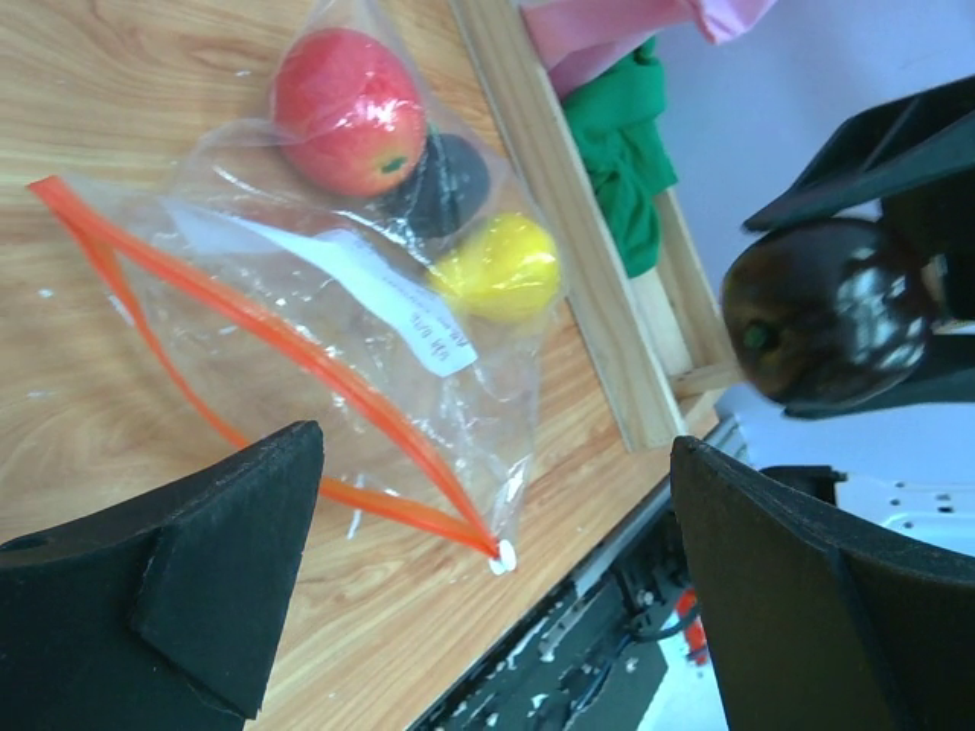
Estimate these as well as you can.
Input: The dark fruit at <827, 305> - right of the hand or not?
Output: Yes
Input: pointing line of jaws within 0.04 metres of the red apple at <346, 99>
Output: No
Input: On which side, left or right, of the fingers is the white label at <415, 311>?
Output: I'd say left.
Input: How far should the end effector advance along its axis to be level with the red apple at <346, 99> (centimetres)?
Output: 19.4 centimetres forward.
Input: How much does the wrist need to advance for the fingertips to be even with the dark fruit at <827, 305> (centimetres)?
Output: About 4.9 centimetres.
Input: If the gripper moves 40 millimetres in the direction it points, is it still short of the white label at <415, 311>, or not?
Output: Yes
